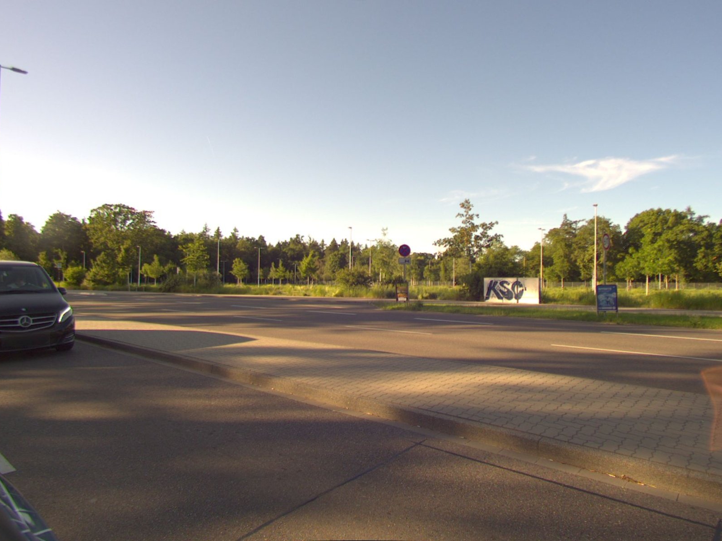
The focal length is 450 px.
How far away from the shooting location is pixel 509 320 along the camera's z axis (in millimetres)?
16087

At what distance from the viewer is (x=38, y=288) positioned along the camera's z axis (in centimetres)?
973

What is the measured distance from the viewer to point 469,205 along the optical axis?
2833 centimetres

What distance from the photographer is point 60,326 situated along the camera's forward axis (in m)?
9.18

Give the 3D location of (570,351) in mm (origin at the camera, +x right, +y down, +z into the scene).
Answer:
(3966, 1490, 8492)

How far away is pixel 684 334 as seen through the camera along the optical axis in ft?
37.9

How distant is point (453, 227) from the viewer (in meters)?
29.5

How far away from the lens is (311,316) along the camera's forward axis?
57.4 ft

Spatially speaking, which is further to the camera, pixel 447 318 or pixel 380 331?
pixel 447 318

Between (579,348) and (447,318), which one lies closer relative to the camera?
(579,348)

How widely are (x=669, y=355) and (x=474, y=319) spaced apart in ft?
27.8

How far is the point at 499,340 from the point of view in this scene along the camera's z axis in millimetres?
10410

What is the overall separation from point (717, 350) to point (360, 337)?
7291 millimetres

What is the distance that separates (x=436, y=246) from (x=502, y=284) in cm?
523

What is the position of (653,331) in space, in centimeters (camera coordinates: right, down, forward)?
(813, 164, 1248)

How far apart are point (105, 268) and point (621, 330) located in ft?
207

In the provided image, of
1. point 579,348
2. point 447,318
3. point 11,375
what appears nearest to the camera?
point 11,375

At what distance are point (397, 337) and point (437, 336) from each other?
1.04 meters

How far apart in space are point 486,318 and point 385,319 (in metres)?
4.04

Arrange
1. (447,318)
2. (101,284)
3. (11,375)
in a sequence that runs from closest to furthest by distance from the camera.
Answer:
(11,375), (447,318), (101,284)

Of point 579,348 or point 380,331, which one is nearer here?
point 579,348

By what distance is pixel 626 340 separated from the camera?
1030 cm

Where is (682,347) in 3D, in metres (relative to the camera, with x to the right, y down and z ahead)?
(6.52, 1.51, 9.08)
